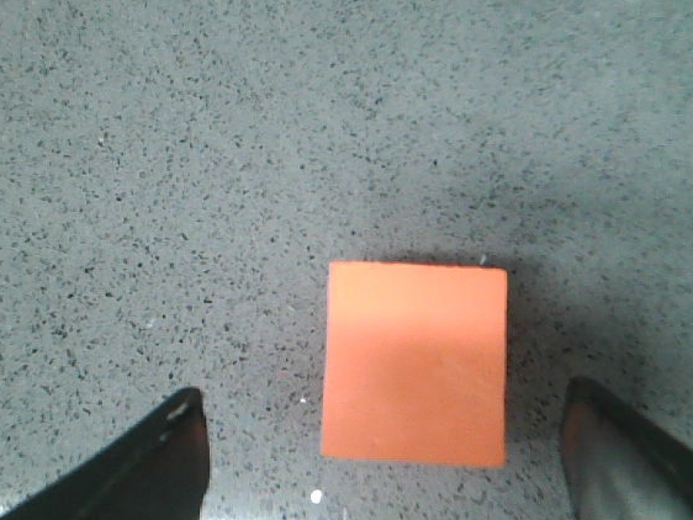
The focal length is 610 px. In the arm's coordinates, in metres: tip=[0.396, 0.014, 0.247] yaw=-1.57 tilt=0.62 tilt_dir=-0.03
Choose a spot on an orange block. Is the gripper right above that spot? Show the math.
Orange block: pixel (416, 332)
Spot straight below the gripper: (394, 428)
Offset right in the image: about 0.008 m
Offset up in the image: about 0.030 m
Image right, in the arm's axes = (cos(yaw), sin(yaw)) = (cos(-1.57), sin(-1.57)) = (0.001, -1.000)
Image up, in the arm's axes = (-sin(yaw), cos(yaw)) = (1.000, 0.001)
Move = offset right * image right + offset up * image up = 0.008 * (0.001, -1.000) + 0.030 * (1.000, 0.001) = (0.030, -0.008) m
Goal = tip + move = (0.396, 0.014) + (0.030, -0.008) = (0.426, 0.006) m
Distance to move = sqrt(0.030^2 + (-0.008)^2) = 0.031 m
Lined up (within 0.02 m)? 0.031 >= 0.02, so no
